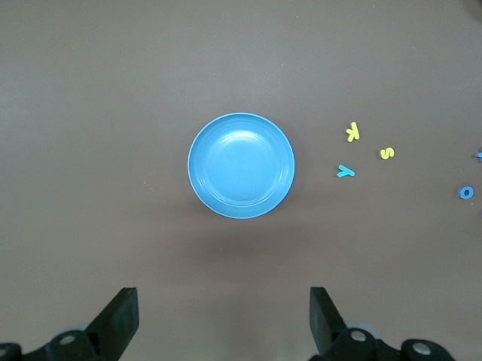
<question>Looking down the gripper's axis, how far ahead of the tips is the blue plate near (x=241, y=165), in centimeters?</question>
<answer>40.1</answer>
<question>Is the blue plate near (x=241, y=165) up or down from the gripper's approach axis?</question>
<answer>up</answer>
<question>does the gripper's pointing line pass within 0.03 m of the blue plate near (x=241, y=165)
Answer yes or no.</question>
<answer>No.</answer>
